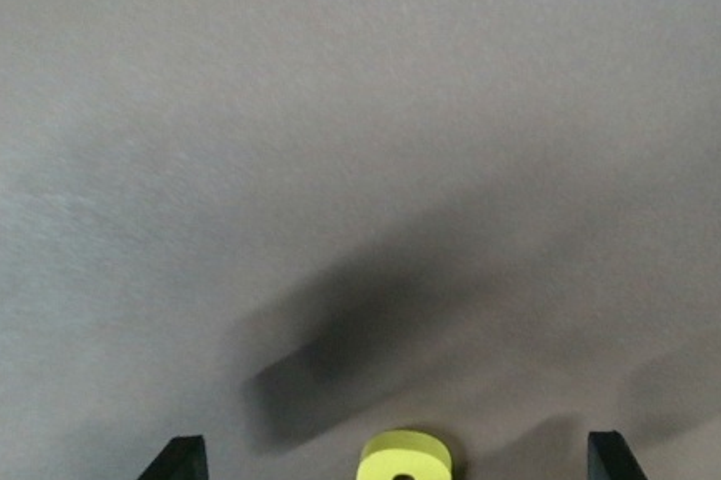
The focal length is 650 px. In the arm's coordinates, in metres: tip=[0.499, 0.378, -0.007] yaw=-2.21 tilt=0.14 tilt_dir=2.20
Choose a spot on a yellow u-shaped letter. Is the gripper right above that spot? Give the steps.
Yellow u-shaped letter: at (403, 460)
Going straight down, the gripper lands at: (399, 442)
Offset right in the image ≈ 0.002 m
Offset up in the image ≈ 0.000 m
Image right, in the arm's axes = (cos(yaw), sin(yaw)) = (cos(-2.21), sin(-2.21)) = (-0.597, -0.803)
Image up, in the arm's axes = (-sin(yaw), cos(yaw)) = (0.803, -0.597)
Move = offset right * image right + offset up * image up = 0.002 * (-0.597, -0.803) + 0.000 * (0.803, -0.597) = (-0.001, -0.002) m
New position = tip + move = (0.499, 0.378) + (-0.001, -0.002) = (0.498, 0.376) m
Length of the move = sqrt((-0.001)^2 + (-0.002)^2) = 0.002 m
Lined up (within 0.02 m)? 0.002 < 0.02, so yes
